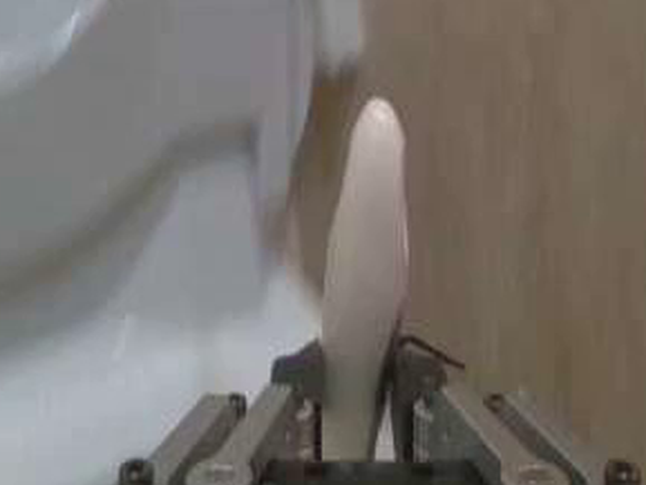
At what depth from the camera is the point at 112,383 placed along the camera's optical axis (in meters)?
0.36

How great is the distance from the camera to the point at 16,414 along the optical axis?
33.7 centimetres

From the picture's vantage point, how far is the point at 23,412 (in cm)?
33.8

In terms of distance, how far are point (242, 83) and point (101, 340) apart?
5.10 inches

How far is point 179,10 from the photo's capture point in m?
0.38

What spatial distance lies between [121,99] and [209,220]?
0.236ft

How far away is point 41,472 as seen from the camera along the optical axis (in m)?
0.32

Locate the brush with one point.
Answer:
(363, 276)

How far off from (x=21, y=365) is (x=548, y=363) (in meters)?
0.46

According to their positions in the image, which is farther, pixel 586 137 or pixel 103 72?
pixel 586 137

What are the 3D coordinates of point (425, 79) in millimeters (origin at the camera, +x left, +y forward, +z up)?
(-100, 720, 124)

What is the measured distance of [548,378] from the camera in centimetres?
65.8

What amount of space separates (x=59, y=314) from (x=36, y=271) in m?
0.02

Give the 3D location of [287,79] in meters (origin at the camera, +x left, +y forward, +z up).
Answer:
(0.023, 0.433, 0.075)

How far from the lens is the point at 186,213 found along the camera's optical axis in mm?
390

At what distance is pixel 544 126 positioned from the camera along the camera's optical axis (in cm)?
63.0
